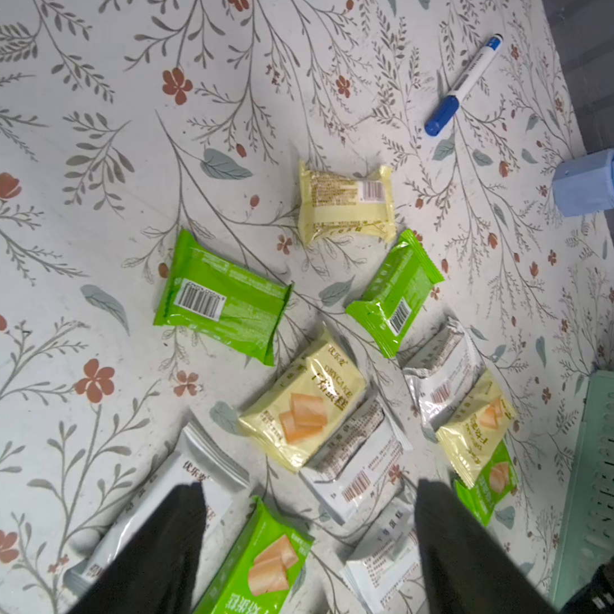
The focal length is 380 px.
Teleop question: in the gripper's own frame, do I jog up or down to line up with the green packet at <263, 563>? Down
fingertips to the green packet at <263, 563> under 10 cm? No
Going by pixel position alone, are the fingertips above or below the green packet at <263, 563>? Above
